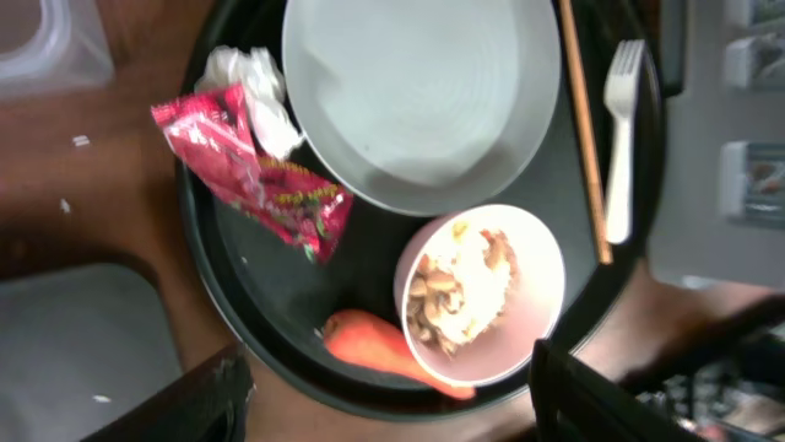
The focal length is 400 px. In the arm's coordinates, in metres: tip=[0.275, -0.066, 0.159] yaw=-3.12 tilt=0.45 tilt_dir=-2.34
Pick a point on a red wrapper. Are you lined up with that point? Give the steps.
Red wrapper: at (301, 204)
Going straight down, the gripper lands at: (312, 243)
Gap right in the image ~ -0.006 m
Gap up in the image ~ 0.022 m
Image right, in the arm's axes = (cos(yaw), sin(yaw)) = (cos(-3.12), sin(-3.12)) = (-1.000, -0.022)
Image up, in the arm's axes = (-sin(yaw), cos(yaw)) = (0.022, -1.000)
Move = gap right * image right + gap up * image up = -0.006 * (-1.000, -0.022) + 0.022 * (0.022, -1.000) = (0.006, -0.022) m
Target = tip + move = (0.275, -0.066) + (0.006, -0.022) = (0.281, -0.088) m
Length of the move = sqrt(0.006**2 + (-0.022)**2) = 0.023 m
Lined up (within 0.02 m)? 0.023 >= 0.02, so no
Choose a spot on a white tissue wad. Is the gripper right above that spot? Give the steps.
White tissue wad: at (236, 66)
Going straight down, the gripper lands at: (312, 243)
Gap right in the image ~ -0.037 m
Gap up in the image ~ 0.093 m
Image right, in the arm's axes = (cos(yaw), sin(yaw)) = (cos(-3.12), sin(-3.12)) = (-1.000, -0.022)
Image up, in the arm's axes = (-sin(yaw), cos(yaw)) = (0.022, -1.000)
Move = gap right * image right + gap up * image up = -0.037 * (-1.000, -0.022) + 0.093 * (0.022, -1.000) = (0.039, -0.092) m
Target = tip + move = (0.275, -0.066) + (0.039, -0.092) = (0.314, -0.158) m
Length of the move = sqrt(0.039**2 + (-0.092)**2) = 0.100 m
Lined up (within 0.02 m)? 0.100 >= 0.02, so no
